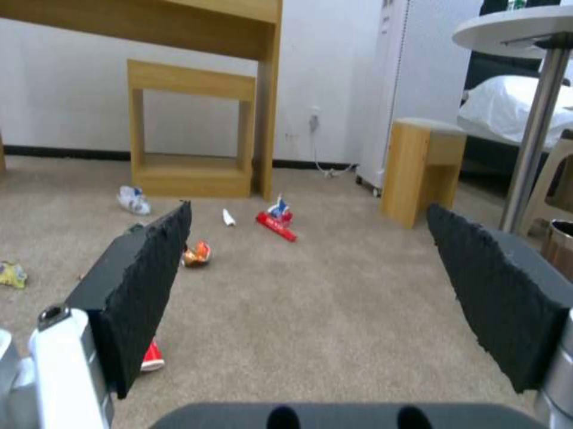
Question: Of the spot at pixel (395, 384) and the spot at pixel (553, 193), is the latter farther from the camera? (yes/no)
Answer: yes

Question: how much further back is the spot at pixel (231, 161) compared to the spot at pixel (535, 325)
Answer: 6 feet

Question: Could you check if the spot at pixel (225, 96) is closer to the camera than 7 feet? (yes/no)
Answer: yes

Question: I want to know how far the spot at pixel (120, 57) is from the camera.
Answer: 6 feet

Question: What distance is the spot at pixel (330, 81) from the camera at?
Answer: 7 feet

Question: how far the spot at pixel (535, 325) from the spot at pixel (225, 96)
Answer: 5 feet

